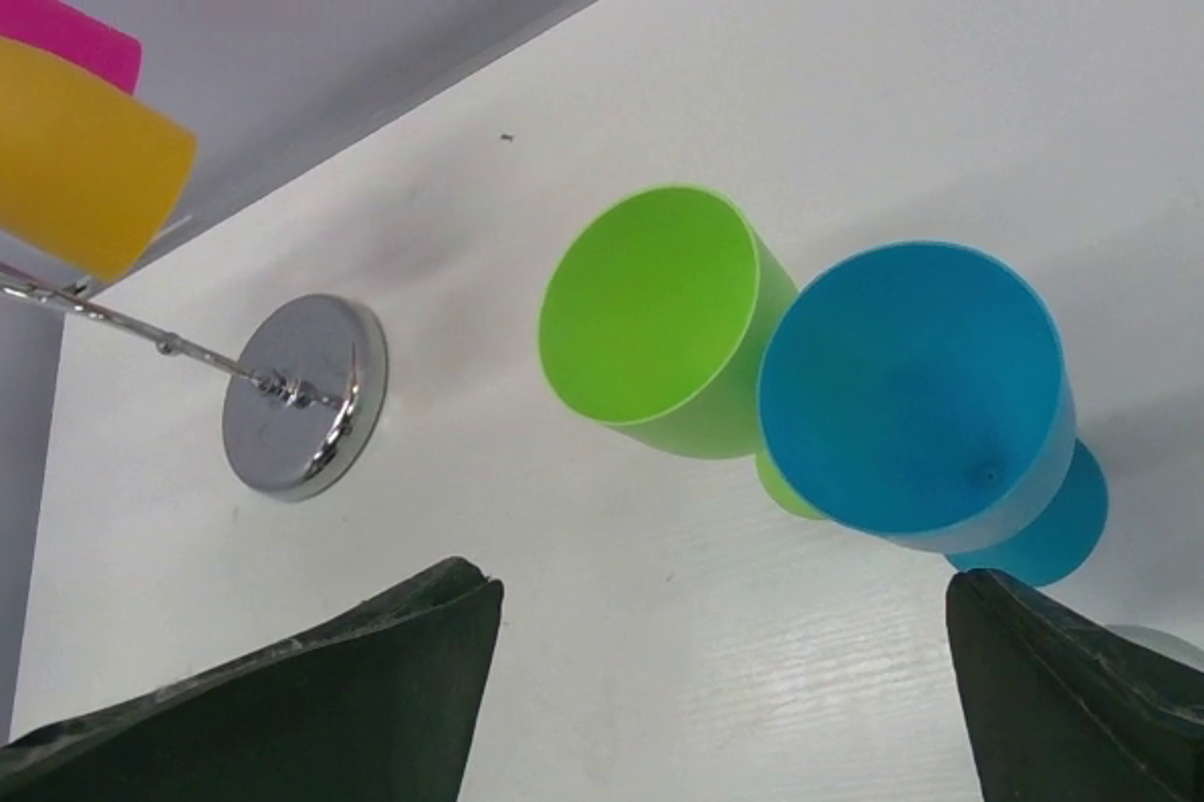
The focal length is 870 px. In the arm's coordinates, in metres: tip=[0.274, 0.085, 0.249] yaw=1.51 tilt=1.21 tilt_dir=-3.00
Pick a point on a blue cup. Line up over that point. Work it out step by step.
Blue cup: pixel (914, 393)
Where the gripper would land: (1002, 673)
Gap right in the image ~ -0.004 m
Gap up in the image ~ 0.090 m
Image right, in the arm's axes = (cos(yaw), sin(yaw)) = (cos(1.51), sin(1.51)) = (0.061, 0.998)
Image up, in the arm's axes = (-sin(yaw), cos(yaw)) = (-0.998, 0.061)
Move = gap right * image right + gap up * image up = -0.004 * (0.061, 0.998) + 0.090 * (-0.998, 0.061) = (-0.090, 0.001) m
New position = tip + move = (0.274, 0.085) + (-0.090, 0.001) = (0.184, 0.086) m
Distance to move = sqrt((-0.090)**2 + 0.001**2) = 0.090 m
Lined up before the move (within 0.02 m)? 0.090 >= 0.02, so no
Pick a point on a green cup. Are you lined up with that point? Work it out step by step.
Green cup: pixel (672, 291)
Where the gripper would land: (1002, 673)
Gap right in the image ~ -0.081 m
Gap up in the image ~ 0.130 m
Image right, in the arm's axes = (cos(yaw), sin(yaw)) = (cos(1.51), sin(1.51)) = (0.061, 0.998)
Image up, in the arm's axes = (-sin(yaw), cos(yaw)) = (-0.998, 0.061)
Move = gap right * image right + gap up * image up = -0.081 * (0.061, 0.998) + 0.130 * (-0.998, 0.061) = (-0.135, -0.073) m
New position = tip + move = (0.274, 0.085) + (-0.135, -0.073) = (0.139, 0.012) m
Distance to move = sqrt((-0.135)**2 + (-0.073)**2) = 0.153 m
Lined up (within 0.02 m)? 0.153 >= 0.02, so no
